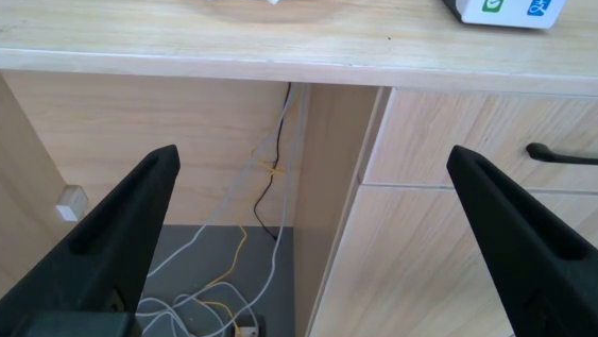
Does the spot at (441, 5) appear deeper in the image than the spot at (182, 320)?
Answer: No
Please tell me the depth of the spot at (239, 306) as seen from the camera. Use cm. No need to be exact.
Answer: Approx. 105 centimetres
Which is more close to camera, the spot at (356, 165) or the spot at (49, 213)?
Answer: The spot at (356, 165)
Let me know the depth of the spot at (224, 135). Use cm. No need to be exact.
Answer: Approx. 93 centimetres
